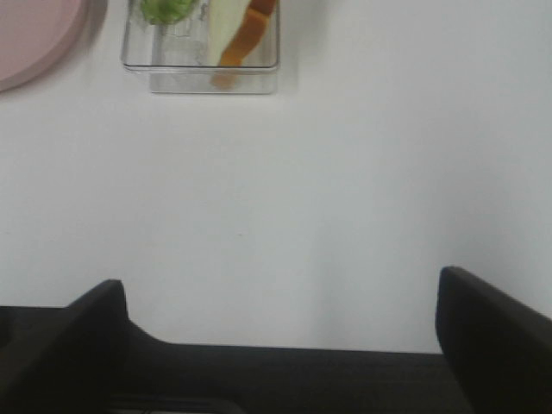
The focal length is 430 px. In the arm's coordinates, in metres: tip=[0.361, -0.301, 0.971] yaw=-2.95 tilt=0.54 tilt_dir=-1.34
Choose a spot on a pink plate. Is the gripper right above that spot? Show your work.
Pink plate: at (39, 29)
Going straight down, the gripper lands at: (274, 278)
Error right in the image: about -0.225 m
Error up in the image: about 0.232 m
Image right, in the arm's axes = (cos(yaw), sin(yaw)) = (cos(-2.95), sin(-2.95)) = (-0.982, -0.190)
Image up, in the arm's axes = (-sin(yaw), cos(yaw)) = (0.190, -0.982)
Move = error right * image right + error up * image up = -0.225 * (-0.982, -0.190) + 0.232 * (0.190, -0.982) = (0.265, -0.185) m
Target = tip + move = (0.361, -0.301) + (0.265, -0.185) = (0.626, -0.486) m
Distance to move = sqrt(0.265^2 + (-0.185)^2) = 0.323 m
Lined up (within 0.02 m)? 0.323 >= 0.02, so no
